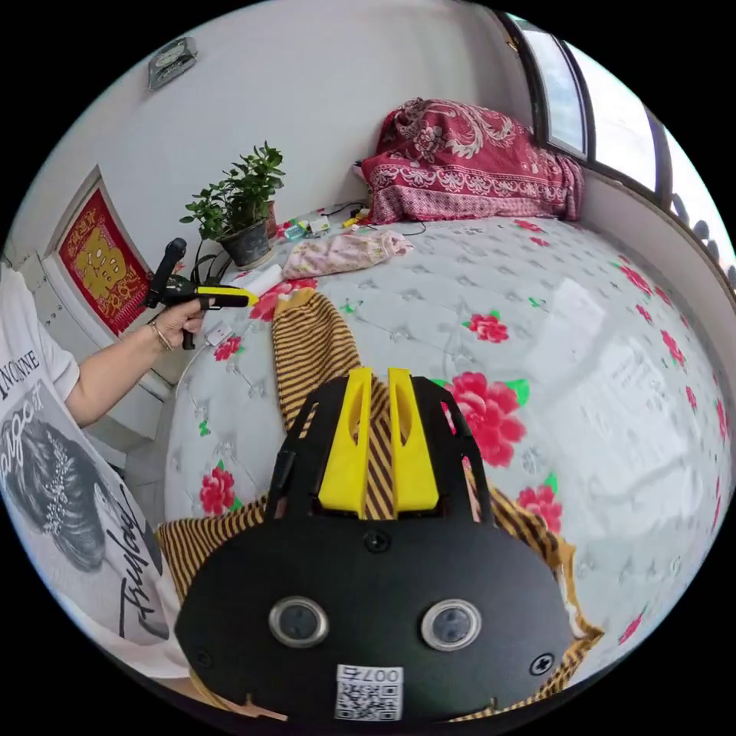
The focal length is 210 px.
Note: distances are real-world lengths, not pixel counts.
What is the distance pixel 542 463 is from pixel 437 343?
0.213 meters

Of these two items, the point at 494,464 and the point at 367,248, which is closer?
the point at 494,464

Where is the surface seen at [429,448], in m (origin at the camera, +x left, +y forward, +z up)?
(-0.022, 0.073, -0.026)

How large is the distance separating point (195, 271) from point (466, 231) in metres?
1.113

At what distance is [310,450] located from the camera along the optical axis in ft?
0.242

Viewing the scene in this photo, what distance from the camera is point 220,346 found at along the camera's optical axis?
39.8cm

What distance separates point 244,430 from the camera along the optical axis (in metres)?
0.276

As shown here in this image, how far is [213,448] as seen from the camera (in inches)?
10.43

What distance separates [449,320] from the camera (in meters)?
0.329

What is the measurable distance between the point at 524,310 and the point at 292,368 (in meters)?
0.411

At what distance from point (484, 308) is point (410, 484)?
36.3 centimetres

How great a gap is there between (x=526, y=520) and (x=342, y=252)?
56.6cm

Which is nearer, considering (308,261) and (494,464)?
(494,464)

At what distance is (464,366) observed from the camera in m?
0.276

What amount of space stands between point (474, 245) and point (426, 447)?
60.5cm

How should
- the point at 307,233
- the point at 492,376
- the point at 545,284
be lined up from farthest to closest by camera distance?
the point at 307,233
the point at 545,284
the point at 492,376

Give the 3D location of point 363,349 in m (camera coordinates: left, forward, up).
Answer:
(0.008, 0.323, 0.039)

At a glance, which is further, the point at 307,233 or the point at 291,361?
the point at 307,233

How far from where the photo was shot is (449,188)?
1.781 feet

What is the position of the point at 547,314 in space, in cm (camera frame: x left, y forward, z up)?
(-32.9, 30.6, 11.1)

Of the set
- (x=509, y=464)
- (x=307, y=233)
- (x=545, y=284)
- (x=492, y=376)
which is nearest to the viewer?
(x=509, y=464)

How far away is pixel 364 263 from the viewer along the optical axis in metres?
0.441

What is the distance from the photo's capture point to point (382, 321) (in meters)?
0.351
